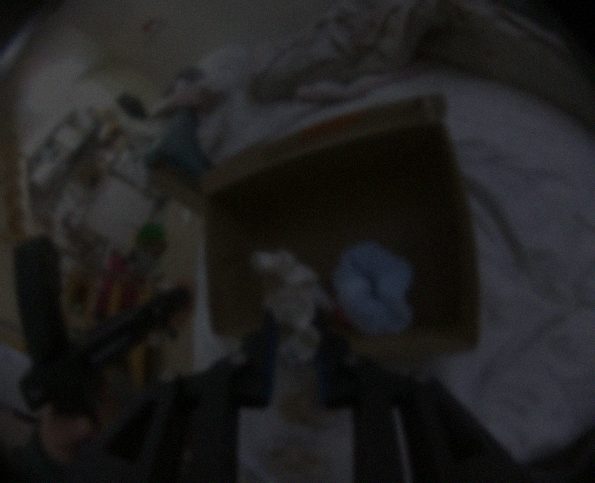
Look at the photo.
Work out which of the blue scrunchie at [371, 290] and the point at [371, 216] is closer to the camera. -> the blue scrunchie at [371, 290]
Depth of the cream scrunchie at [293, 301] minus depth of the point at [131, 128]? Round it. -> -1.98 m
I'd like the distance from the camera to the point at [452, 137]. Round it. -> 0.27 m
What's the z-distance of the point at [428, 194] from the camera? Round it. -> 0.23 m
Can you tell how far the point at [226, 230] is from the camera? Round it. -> 0.30 m
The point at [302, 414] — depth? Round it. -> 0.24 m
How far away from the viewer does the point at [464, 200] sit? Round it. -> 0.13 m
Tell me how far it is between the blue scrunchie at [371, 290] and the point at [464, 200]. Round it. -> 0.12 m
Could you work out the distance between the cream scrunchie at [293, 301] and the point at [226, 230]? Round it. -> 0.22 m
